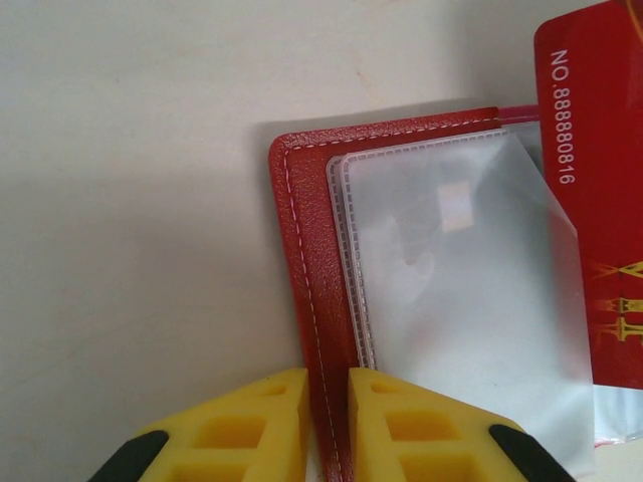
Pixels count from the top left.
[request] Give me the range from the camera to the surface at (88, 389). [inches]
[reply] 3.2
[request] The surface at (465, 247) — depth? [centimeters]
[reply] 9.3
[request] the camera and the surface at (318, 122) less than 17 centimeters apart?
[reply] Yes.
